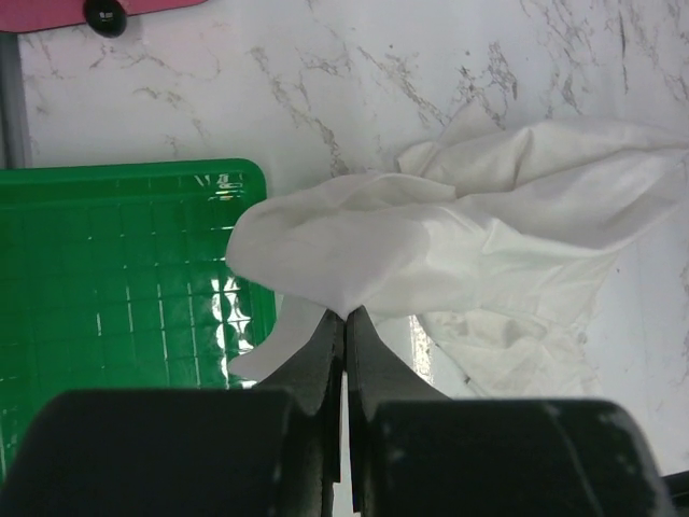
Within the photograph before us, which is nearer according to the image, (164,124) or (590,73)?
(164,124)

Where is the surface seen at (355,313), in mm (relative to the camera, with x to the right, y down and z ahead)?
(2, 17, 134)

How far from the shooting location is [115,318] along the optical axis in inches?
14.10

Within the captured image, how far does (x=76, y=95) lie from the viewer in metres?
0.354

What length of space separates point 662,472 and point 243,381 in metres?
0.472

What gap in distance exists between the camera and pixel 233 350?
377 mm

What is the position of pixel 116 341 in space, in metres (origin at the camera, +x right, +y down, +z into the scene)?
(-0.200, 0.070, 0.358)

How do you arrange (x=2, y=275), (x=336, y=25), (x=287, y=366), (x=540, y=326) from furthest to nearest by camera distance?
(x=540, y=326) > (x=336, y=25) > (x=2, y=275) > (x=287, y=366)

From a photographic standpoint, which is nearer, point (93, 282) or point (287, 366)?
point (287, 366)

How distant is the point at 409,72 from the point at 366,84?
0.149ft

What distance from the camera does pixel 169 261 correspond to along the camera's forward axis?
366 mm

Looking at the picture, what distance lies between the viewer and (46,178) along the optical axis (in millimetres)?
297

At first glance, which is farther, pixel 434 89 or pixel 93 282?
pixel 434 89

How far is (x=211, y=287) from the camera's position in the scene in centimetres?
37.3

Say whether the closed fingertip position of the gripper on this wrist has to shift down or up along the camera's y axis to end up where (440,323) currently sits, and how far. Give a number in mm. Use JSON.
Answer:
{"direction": "down", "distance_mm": 42}

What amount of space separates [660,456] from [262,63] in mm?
590

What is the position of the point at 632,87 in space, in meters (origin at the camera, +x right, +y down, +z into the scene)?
(0.308, -0.189, 0.456)

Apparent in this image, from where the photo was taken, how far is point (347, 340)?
111mm

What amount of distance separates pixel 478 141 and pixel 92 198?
1.144 ft

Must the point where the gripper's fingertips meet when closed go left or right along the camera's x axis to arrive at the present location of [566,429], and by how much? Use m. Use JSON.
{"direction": "right", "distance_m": 0.018}

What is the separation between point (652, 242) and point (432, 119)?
286 millimetres

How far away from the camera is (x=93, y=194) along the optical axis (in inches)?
13.37

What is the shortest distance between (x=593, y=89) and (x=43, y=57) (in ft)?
1.726

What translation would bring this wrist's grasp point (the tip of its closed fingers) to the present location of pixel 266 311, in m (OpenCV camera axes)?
(-0.063, 0.021, 0.174)

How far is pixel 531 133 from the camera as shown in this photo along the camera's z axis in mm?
408

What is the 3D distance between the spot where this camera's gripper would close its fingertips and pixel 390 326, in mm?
265

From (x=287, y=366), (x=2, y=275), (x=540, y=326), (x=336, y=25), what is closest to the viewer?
(x=287, y=366)
